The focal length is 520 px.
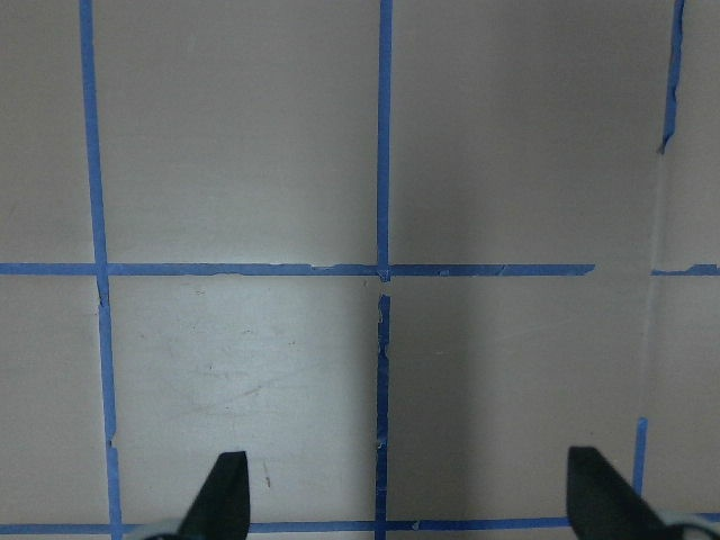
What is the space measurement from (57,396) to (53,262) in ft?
0.390

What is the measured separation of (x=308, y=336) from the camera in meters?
0.460

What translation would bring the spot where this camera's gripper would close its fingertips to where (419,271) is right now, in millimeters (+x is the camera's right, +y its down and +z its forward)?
(36, -58, 295)

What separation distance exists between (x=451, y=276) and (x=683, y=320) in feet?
0.711

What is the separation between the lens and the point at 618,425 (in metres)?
0.483

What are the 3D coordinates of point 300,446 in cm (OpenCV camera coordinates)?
(-5.6, 15.8, 47.3)

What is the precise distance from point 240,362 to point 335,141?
0.210 metres

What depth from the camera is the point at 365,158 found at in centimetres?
44.0

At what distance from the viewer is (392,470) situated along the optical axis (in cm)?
48.0

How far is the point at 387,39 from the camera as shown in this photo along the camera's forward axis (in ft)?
1.405

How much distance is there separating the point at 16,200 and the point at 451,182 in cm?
36.6

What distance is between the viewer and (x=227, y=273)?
45.0 centimetres

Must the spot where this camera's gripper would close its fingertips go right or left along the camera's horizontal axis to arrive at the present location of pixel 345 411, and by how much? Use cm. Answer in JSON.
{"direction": "left", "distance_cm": 2.8}

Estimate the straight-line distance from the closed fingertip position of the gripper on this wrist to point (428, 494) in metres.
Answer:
0.361

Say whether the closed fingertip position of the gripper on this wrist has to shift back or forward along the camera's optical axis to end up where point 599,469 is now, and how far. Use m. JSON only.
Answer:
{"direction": "back", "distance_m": 0.031}

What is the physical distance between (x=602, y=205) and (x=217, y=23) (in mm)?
357

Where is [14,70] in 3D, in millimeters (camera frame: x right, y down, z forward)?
(-282, -163, 420)

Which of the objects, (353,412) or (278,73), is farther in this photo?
(353,412)

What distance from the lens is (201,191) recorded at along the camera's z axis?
43.9 cm

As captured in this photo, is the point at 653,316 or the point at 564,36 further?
the point at 653,316

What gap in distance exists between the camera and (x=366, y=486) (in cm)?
48.2

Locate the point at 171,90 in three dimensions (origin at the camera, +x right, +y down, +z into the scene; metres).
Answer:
(-0.157, -0.149, 0.427)

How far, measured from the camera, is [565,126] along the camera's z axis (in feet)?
1.455

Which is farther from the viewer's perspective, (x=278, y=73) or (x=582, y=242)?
(x=582, y=242)

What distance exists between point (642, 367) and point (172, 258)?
43.1 centimetres
